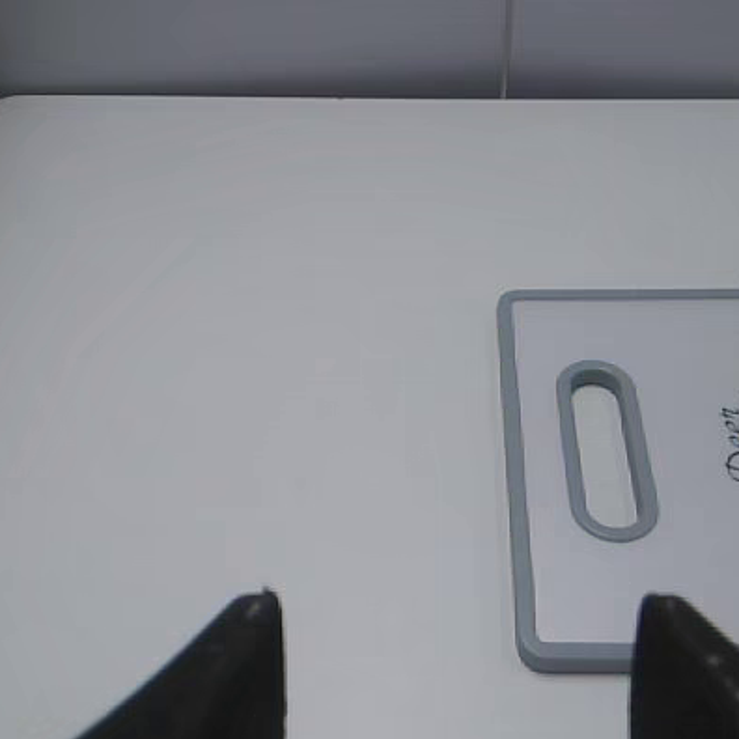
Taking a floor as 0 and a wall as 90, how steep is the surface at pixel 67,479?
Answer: 0 degrees
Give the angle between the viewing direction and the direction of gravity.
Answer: 44 degrees
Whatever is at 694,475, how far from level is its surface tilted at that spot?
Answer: 0 degrees
